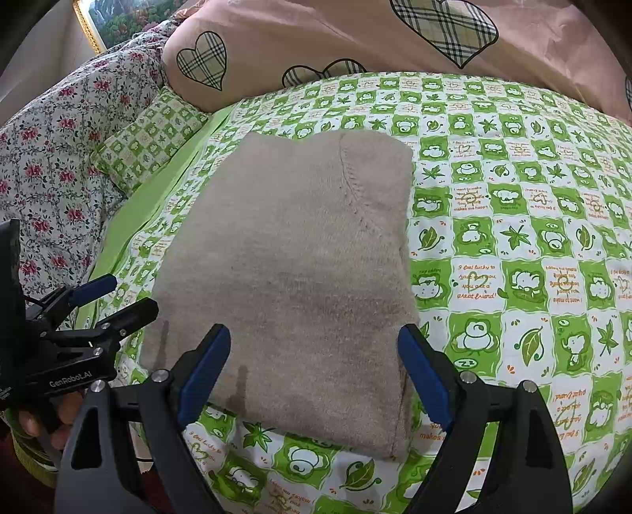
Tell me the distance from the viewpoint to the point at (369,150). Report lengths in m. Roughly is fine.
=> 0.21 meters
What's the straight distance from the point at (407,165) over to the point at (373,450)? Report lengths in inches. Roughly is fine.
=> 8 inches
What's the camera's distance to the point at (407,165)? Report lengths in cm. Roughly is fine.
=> 19 centimeters
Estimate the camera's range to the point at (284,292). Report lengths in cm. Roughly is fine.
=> 15 centimeters
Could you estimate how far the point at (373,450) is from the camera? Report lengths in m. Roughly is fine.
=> 0.10 meters
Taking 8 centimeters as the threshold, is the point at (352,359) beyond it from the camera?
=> yes
